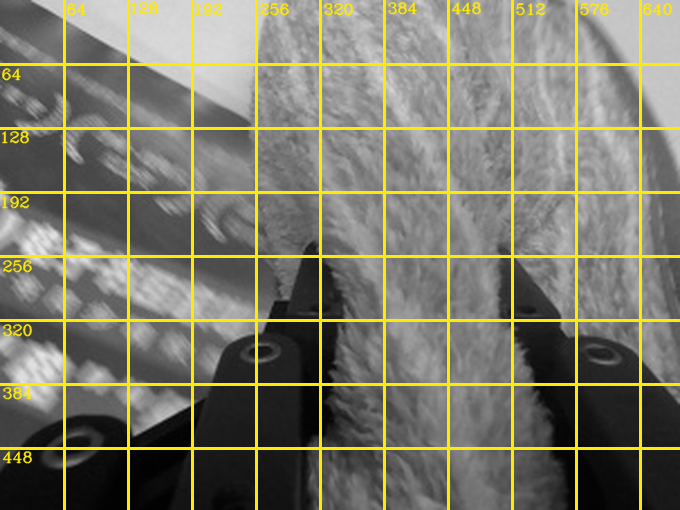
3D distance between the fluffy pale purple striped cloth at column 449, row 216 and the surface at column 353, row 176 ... 19 millimeters.
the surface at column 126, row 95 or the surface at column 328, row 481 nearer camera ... The surface at column 328, row 481.
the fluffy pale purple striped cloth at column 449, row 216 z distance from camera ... 88 millimeters.
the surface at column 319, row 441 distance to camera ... 76 millimeters.
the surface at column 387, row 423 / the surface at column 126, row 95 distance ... 117 millimeters.
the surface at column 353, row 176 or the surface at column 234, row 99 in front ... The surface at column 353, row 176.
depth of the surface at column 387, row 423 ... 70 millimeters.
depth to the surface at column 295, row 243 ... 101 millimeters.
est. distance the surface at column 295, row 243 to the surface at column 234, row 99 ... 72 millimeters.
